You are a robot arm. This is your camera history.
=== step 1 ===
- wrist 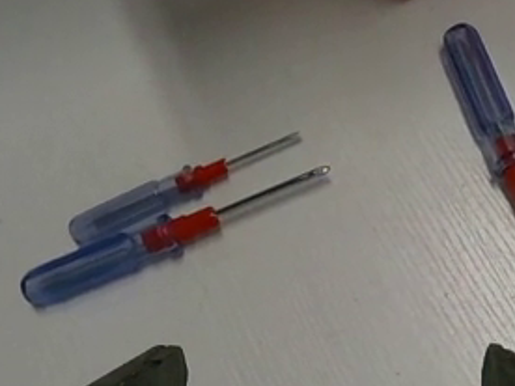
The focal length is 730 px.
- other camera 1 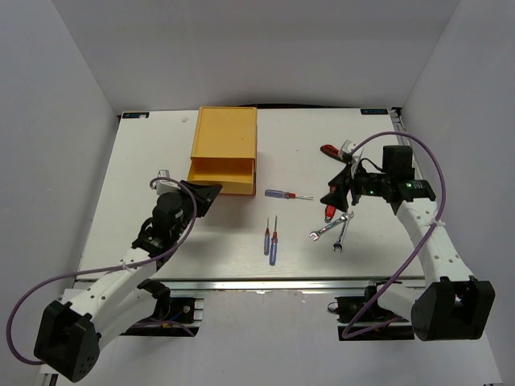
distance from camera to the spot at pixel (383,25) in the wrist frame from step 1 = 16 in
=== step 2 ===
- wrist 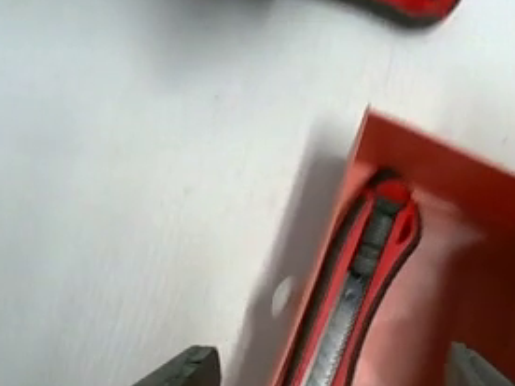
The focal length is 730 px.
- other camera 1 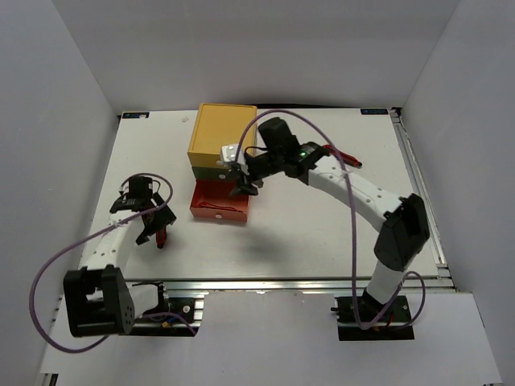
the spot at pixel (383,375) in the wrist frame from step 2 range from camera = 14 in
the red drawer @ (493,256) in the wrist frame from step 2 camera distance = 15 in
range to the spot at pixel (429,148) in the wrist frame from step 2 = 14 in
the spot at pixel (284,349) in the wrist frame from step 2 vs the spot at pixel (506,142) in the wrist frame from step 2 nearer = The spot at pixel (284,349) in the wrist frame from step 2
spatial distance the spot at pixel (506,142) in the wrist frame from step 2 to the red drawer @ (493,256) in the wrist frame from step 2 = 3 in
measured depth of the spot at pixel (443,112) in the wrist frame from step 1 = 15 in
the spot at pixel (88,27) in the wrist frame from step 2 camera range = 16 in
